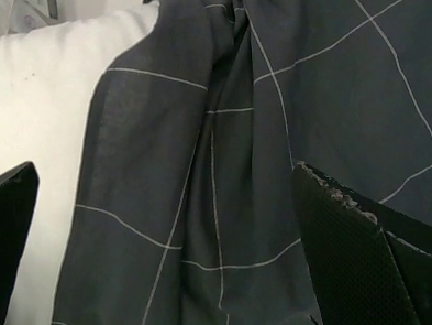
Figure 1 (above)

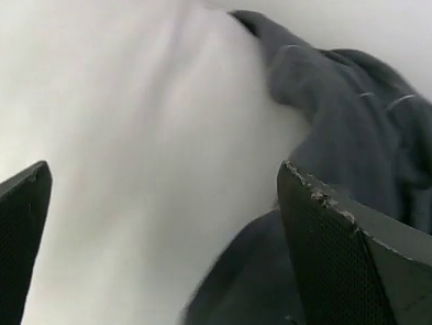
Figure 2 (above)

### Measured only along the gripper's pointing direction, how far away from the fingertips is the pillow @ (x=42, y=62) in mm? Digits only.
76

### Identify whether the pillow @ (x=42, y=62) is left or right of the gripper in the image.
left

